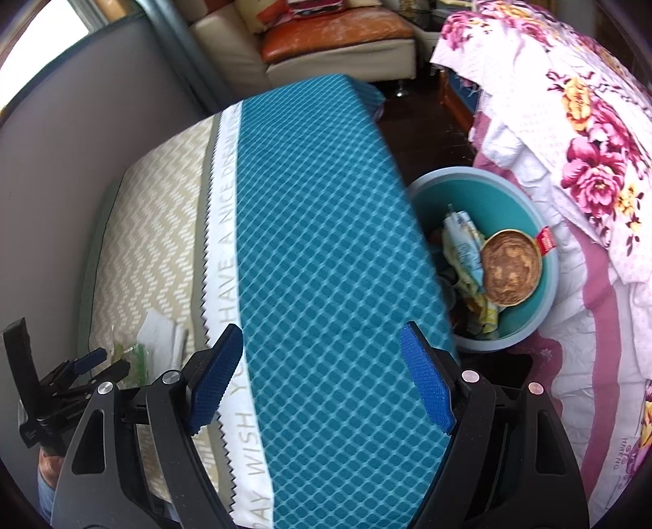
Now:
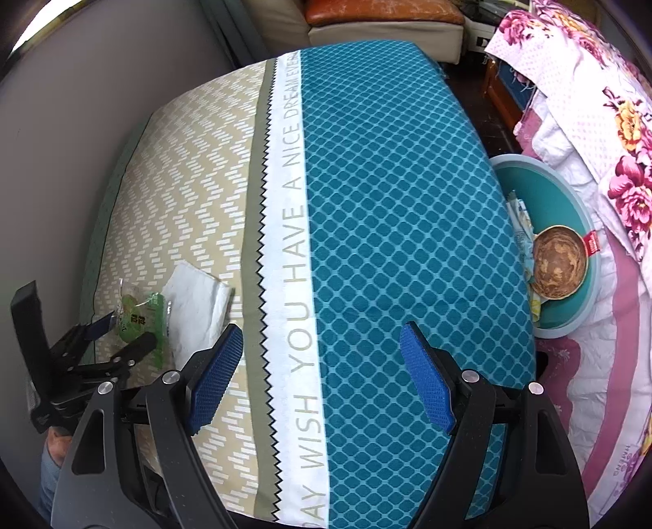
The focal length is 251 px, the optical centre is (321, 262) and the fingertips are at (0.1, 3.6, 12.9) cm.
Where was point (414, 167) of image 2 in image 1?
[325, 207]
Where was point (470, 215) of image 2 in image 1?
[375, 246]
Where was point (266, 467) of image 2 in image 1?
[224, 474]
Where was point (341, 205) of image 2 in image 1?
[262, 253]
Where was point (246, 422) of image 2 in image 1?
[205, 436]
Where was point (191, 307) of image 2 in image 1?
[158, 346]
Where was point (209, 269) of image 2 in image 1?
[170, 315]
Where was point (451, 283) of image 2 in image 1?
[355, 312]
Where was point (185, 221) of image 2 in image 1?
[152, 275]
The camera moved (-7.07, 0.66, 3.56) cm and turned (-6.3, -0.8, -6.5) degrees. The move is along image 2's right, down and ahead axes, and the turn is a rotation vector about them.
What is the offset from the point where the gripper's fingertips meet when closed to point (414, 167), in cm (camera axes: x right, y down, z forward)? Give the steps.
Same point in image 1: (325, 207)
Lens distortion: too large to triangulate
Depth by eye ~ 20.6 cm
Right of the camera ~ 8.5 cm
Down from the camera ~ -8.7 cm
Offset = (right, down, depth) - fingertips = (8.5, -8.7, 20.6) - (0.1, 3.6, 12.9) = (8.4, -12.3, 7.7) cm
Would the fingertips close on that exact spot? no
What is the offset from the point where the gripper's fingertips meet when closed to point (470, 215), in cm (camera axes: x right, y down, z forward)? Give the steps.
Same point in image 1: (375, 246)
Lens distortion: too large to triangulate
Depth by eye ~ 18.3 cm
Right of the camera ~ 12.5 cm
Down from the camera ~ -4.0 cm
Offset = (right, down, depth) - fingertips = (12.5, -4.0, 18.3) - (0.1, 3.6, 12.9) = (12.4, -7.6, 5.4) cm
Would the fingertips close on that exact spot? no
